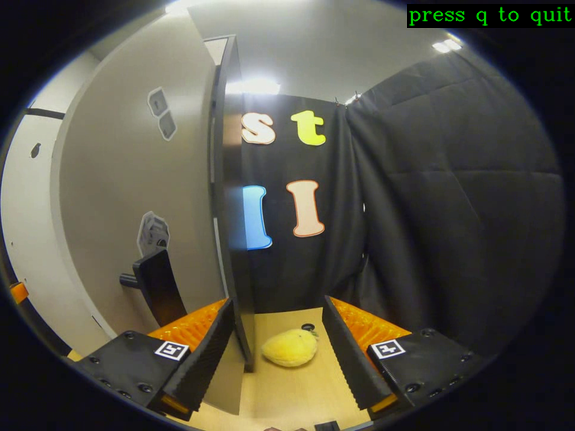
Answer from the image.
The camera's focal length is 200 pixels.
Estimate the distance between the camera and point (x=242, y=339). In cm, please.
33.2 cm.
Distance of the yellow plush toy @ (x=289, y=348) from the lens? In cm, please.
45.6 cm.
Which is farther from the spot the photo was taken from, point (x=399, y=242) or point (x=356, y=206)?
Point (x=356, y=206).
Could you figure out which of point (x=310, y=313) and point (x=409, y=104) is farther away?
Point (x=310, y=313).
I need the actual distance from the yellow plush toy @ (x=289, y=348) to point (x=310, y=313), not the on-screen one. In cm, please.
36.5 cm.
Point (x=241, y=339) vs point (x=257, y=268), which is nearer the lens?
Point (x=241, y=339).
